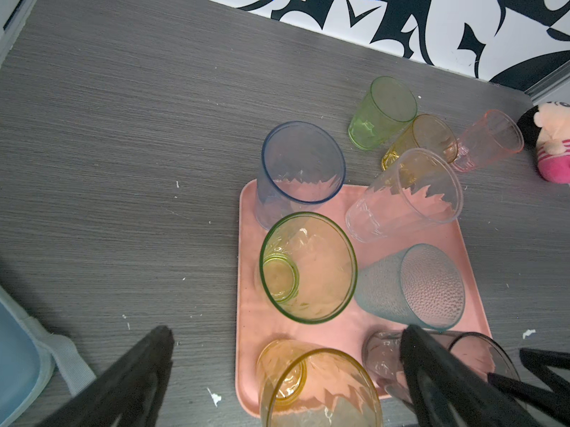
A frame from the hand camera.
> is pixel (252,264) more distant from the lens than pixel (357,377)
yep
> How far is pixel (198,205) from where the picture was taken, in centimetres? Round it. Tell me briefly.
The distance between the lens and pixel (198,205) is 33 cm.
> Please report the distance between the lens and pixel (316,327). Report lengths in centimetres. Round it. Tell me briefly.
The z-distance from the camera to pixel (316,327) is 32 cm.
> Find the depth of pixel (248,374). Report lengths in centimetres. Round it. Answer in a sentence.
The distance between the camera and pixel (248,374) comes out to 28 cm.
